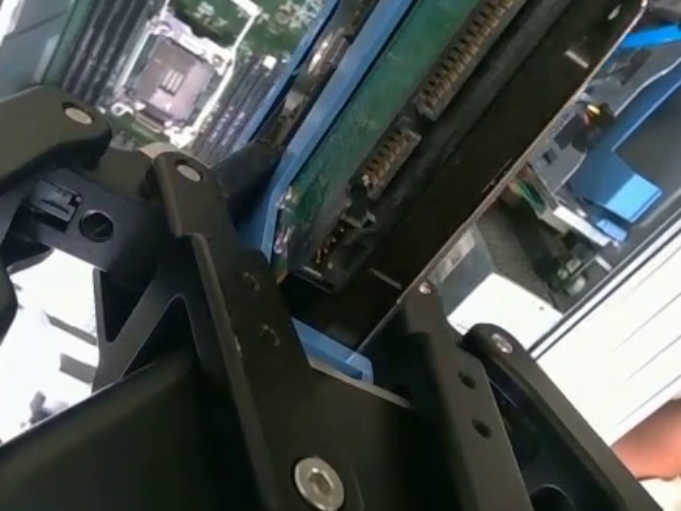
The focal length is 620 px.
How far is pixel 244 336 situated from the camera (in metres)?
0.08

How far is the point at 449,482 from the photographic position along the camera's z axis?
0.275 ft

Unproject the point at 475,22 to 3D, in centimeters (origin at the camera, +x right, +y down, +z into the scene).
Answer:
(2.2, -3.8, 9.9)

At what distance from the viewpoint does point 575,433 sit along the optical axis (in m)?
0.11

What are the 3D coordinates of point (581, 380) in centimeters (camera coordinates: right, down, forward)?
(25.5, 13.1, 69.3)

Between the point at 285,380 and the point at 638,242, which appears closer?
the point at 285,380

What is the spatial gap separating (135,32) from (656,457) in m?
0.88

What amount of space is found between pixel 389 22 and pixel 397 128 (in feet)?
0.08

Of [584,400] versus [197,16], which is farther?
[584,400]

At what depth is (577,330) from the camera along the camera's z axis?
434mm

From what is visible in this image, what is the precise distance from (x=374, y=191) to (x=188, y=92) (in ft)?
1.38

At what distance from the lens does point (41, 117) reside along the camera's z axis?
0.317 ft

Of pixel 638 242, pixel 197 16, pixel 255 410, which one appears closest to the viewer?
pixel 255 410

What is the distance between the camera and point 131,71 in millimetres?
482

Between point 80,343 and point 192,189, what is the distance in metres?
0.62

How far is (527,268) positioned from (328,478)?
1.317ft

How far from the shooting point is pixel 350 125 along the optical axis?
0.12m

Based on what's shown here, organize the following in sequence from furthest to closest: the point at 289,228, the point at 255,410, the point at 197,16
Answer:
1. the point at 197,16
2. the point at 289,228
3. the point at 255,410

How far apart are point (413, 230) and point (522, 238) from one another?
386 mm

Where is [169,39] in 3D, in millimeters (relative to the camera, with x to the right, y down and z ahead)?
(-135, -170, 468)

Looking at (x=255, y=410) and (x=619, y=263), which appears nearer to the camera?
(x=255, y=410)

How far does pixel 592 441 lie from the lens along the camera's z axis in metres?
0.11

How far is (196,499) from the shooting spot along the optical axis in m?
0.07
